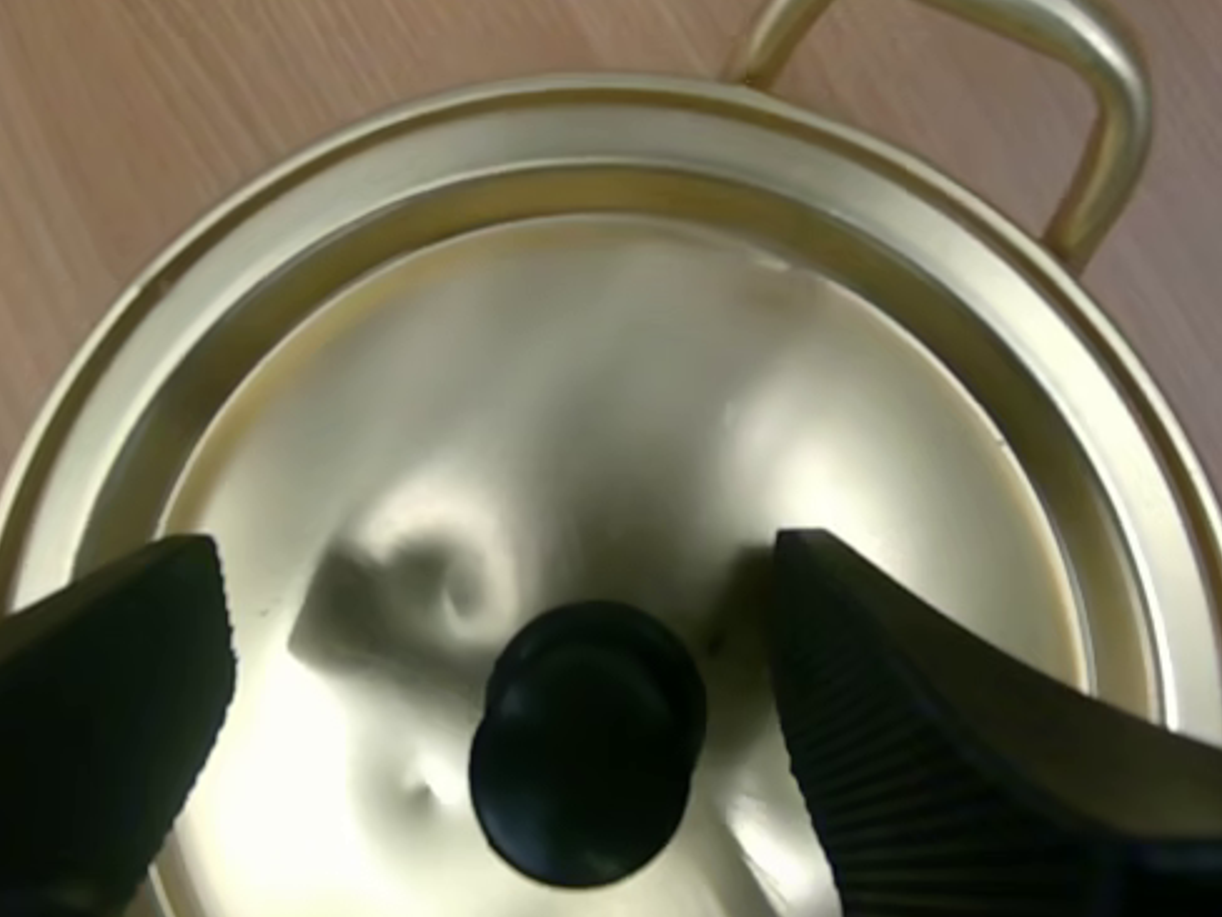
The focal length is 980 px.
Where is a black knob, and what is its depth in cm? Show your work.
Position in the image: (587, 737)
Opposite edges: (482, 718), (691, 772)
Span in pixels = sqrt((691 - 482)^2 + (772 - 718)^2) = 216 px
Real span ≈ 2.5 cm
Depth = focal length * real span / span in pixels = 980 * 2.5 / 216 = 11.3 cm
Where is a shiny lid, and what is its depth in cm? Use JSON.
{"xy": [612, 349], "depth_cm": 14.1}
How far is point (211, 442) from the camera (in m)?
0.144
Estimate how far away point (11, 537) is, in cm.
13.6
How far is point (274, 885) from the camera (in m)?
0.135
